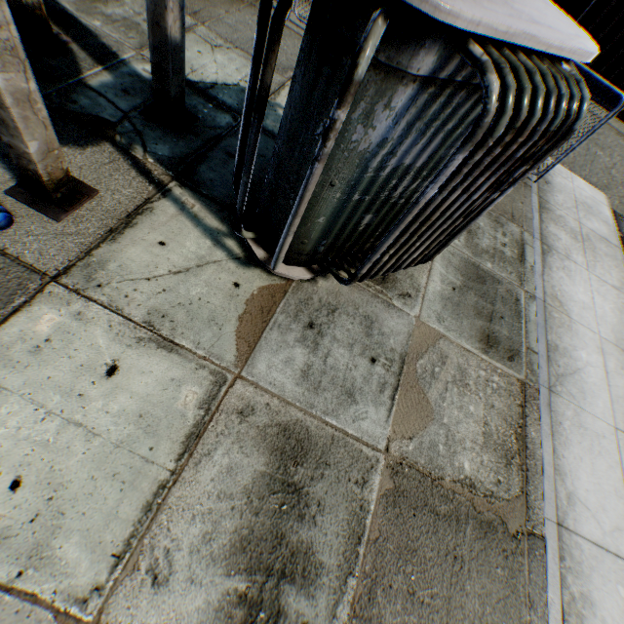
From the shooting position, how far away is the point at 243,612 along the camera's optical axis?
8.31 ft

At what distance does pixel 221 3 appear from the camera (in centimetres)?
690

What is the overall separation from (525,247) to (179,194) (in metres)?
6.77

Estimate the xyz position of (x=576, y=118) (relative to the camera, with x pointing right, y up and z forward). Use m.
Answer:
(2.33, 1.71, 2.75)

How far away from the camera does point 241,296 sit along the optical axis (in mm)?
3812

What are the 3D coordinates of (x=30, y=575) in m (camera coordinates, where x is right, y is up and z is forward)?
(-2.02, -1.89, 2.24)

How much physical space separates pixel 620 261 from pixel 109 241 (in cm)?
1103

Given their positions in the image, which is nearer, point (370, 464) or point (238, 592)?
point (238, 592)

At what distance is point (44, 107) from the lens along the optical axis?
2.82 m

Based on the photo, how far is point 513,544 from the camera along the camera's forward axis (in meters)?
3.57

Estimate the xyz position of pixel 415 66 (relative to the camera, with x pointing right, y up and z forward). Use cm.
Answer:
(70, 166, 211)

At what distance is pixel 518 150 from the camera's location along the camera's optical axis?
2668mm

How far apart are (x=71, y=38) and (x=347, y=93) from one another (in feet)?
18.5

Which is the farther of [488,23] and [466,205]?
[466,205]

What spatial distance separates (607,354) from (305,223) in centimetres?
645

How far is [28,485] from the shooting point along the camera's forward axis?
96.1 inches

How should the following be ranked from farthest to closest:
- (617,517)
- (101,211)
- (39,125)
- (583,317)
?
(583,317), (617,517), (101,211), (39,125)

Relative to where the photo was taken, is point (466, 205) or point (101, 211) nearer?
point (466, 205)

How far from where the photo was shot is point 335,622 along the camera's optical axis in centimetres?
271

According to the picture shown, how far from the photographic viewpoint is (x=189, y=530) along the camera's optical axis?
8.70 ft

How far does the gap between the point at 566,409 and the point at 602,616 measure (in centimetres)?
243

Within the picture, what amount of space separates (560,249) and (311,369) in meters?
6.95

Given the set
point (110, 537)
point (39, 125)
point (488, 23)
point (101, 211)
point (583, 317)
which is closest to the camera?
point (488, 23)
